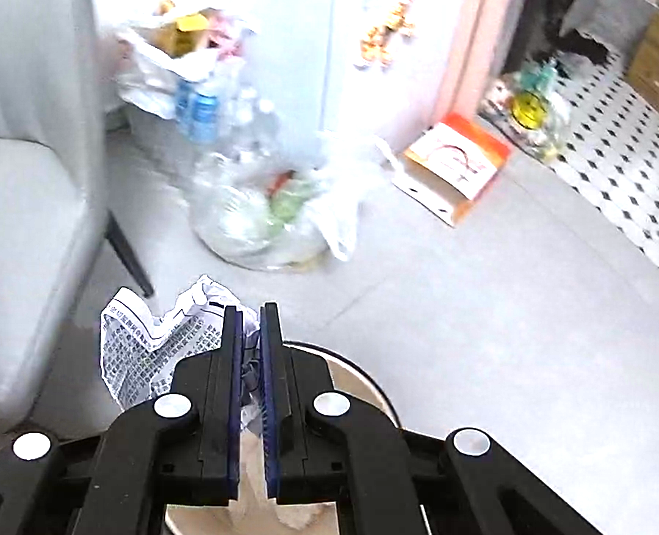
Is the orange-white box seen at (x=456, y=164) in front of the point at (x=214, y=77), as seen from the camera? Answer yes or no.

no

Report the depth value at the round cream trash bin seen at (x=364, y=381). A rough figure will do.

45 centimeters

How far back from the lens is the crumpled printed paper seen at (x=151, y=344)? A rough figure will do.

13 centimeters

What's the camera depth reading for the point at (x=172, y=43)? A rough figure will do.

87 centimeters

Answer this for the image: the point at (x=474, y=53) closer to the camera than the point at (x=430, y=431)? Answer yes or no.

no

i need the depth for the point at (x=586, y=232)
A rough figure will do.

119 centimeters

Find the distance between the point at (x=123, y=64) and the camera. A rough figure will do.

88 centimeters

